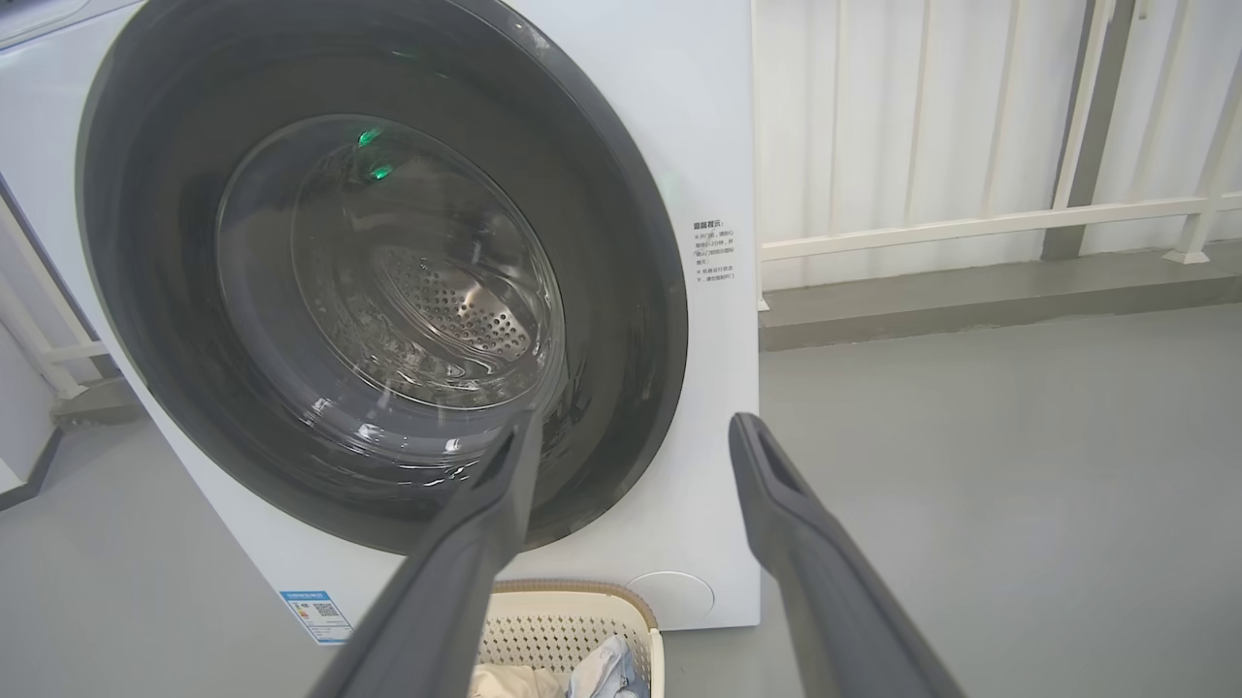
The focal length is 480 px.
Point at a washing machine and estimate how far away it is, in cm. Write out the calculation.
Pixel: (385, 206)
Endpoints: (92, 322), (755, 317)
Apparent size = sqrt((755 - 92)**2 + (322 - 317)**2) = 663 px
Actual size ~ 57.5 cm
Depth = focal length * actual size / apparent size = 480 * 57.5 / 663 = 41.6 cm
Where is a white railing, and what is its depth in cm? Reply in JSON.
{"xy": [838, 243], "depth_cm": 122.5}
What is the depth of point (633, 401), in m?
0.374
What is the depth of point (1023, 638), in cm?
52.1
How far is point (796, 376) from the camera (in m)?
1.100
